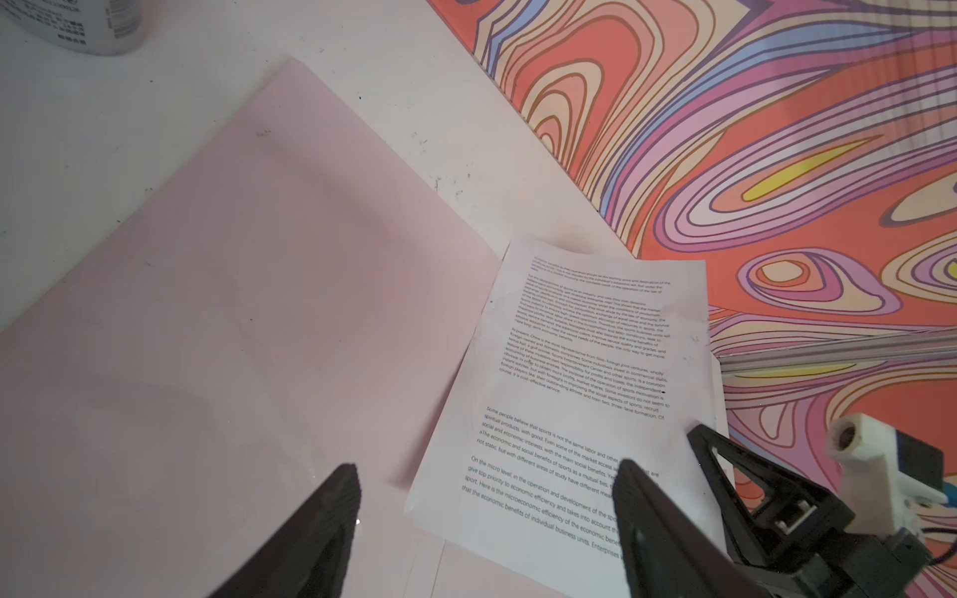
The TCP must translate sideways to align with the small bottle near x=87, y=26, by 19.6 cm to the left.
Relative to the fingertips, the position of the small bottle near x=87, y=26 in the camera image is higher.
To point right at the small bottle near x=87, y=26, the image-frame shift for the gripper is up.
